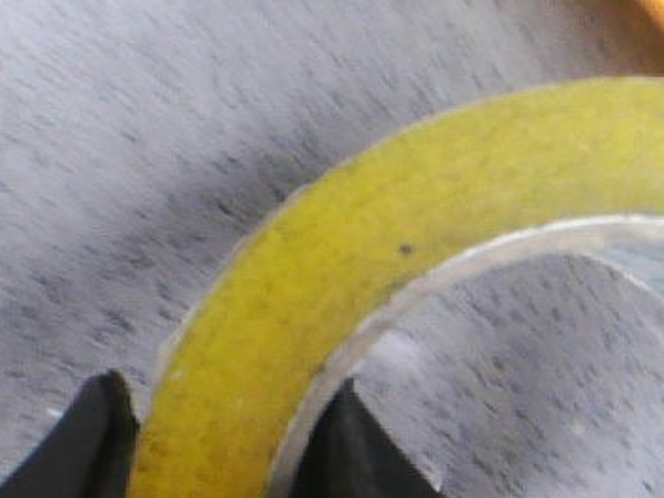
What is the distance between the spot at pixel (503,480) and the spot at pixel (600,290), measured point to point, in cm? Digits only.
5.7
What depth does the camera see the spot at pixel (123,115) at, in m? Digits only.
0.255
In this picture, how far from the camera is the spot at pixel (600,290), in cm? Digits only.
25.7
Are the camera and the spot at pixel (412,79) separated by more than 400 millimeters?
no
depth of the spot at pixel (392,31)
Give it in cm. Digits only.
26.4
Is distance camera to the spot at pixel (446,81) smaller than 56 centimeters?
yes
